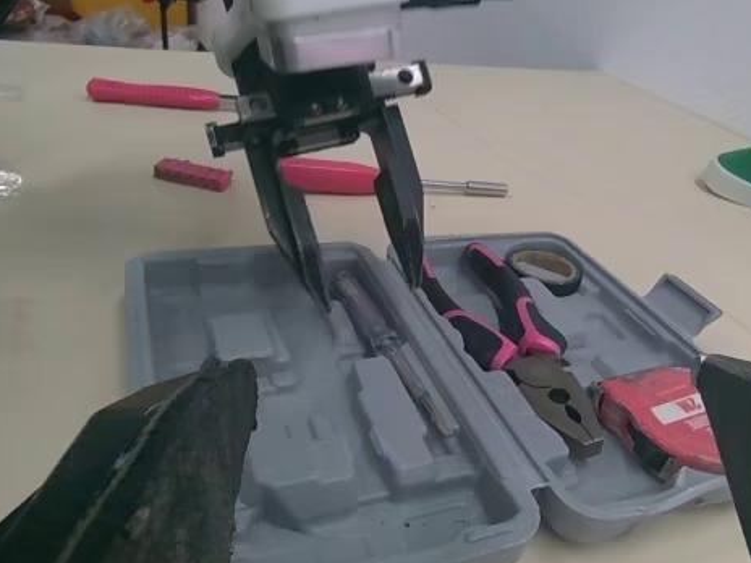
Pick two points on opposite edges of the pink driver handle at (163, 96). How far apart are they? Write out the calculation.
True span ≈ 10.3 cm
Opposite edges: (87, 88), (219, 103)
Span in pixels = √((219 − 87)² + (103 − 88)²) = 133 px
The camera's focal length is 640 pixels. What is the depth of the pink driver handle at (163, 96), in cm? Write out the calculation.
Depth = focal length × true span / span in pixels = 640 × 10.3 / 133 = 49.6 cm
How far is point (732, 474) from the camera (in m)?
0.09
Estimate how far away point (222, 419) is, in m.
0.08
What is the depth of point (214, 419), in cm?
8.1
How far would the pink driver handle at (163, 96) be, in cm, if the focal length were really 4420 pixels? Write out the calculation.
Depth = focal length × true span / span in pixels = 4420 × 10.3 / 133 = 342.3 cm
